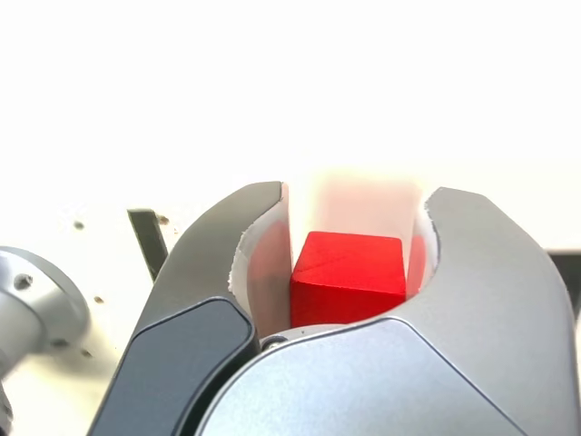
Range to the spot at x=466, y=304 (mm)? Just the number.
63
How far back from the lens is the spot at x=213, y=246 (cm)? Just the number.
8.7
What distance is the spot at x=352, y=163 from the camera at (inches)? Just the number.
7.8
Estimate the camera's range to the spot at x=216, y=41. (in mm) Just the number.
179
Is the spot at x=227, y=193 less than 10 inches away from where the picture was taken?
yes
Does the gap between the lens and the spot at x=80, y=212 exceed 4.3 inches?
yes
